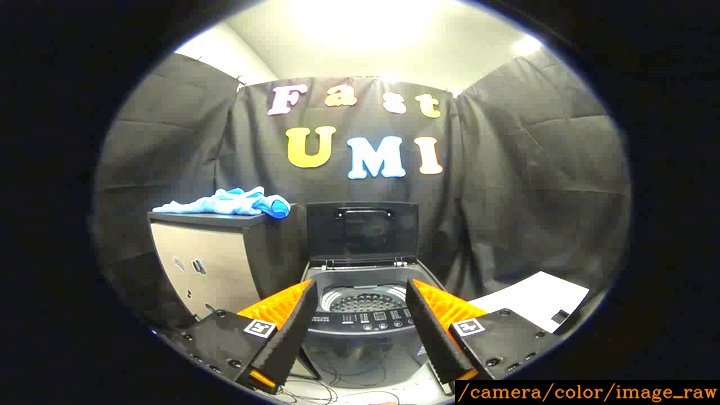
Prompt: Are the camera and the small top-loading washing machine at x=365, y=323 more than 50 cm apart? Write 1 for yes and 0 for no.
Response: 0

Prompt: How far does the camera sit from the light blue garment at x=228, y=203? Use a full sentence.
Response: The range from the camera to the light blue garment at x=228, y=203 is 29.3 cm.

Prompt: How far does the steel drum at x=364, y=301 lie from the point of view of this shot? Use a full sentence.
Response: The camera is separated from the steel drum at x=364, y=301 by 53.8 cm.

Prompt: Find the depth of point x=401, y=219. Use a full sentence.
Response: The range from the camera to point x=401, y=219 is 56.1 cm.

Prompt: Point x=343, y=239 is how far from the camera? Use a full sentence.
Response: Judging by eye, point x=343, y=239 is 55.9 cm from the camera.

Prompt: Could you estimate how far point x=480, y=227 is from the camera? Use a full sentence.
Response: From where the picture was taken, point x=480, y=227 is about 94.7 cm away.

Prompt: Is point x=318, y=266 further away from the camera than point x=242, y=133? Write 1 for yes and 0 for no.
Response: 0

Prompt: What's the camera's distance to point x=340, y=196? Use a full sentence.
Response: Relative to the camera, point x=340, y=196 sits at a depth of 111.2 cm.

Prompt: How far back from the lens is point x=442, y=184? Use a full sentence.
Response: From where the picture was taken, point x=442, y=184 is about 117.0 cm away.

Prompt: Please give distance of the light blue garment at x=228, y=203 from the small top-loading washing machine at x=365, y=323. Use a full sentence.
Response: In the real scene, the light blue garment at x=228, y=203 and the small top-loading washing machine at x=365, y=323 are separated by 40.4 cm, point to point.

